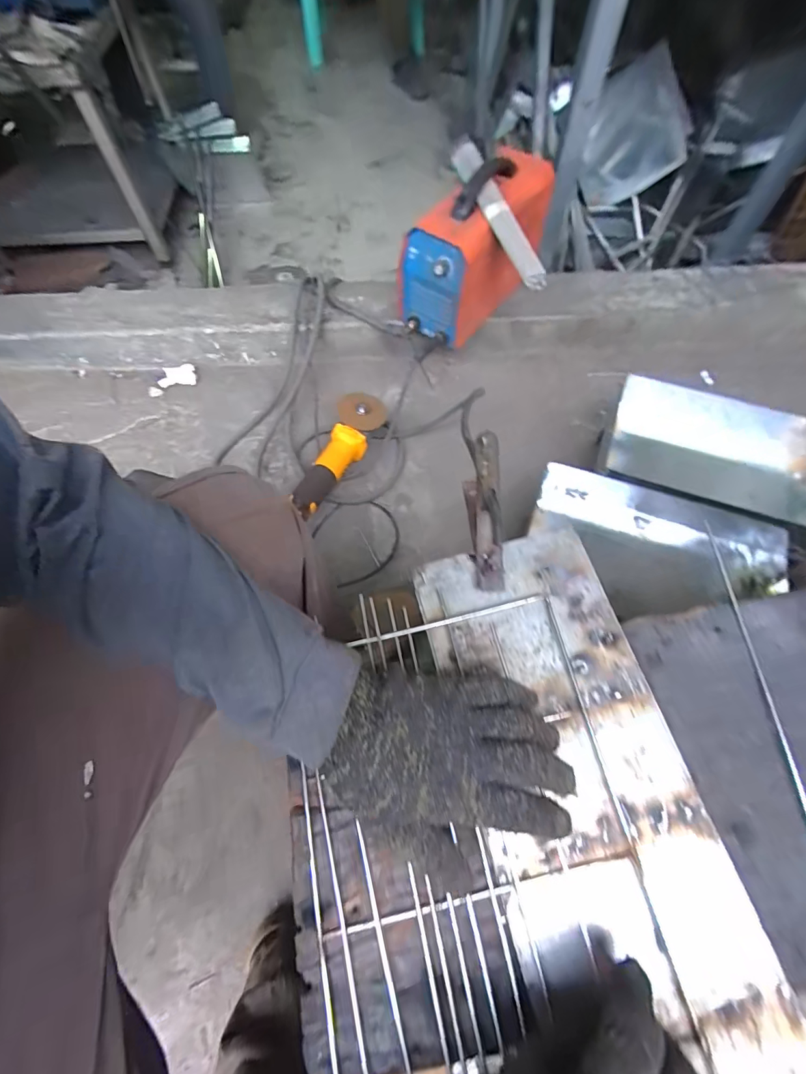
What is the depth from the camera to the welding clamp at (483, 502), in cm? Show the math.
Edges: (479, 434), (486, 591)
Real size parallel to the image plane ≈ 15.1 cm
Apparent size = √((486 − 479)² + (591 − 434)²) = 157 px
Focal length ≈ 440 px
Distance = focal length × real size / apparent size = 440 × 15.1 / 157 = 42.3 cm
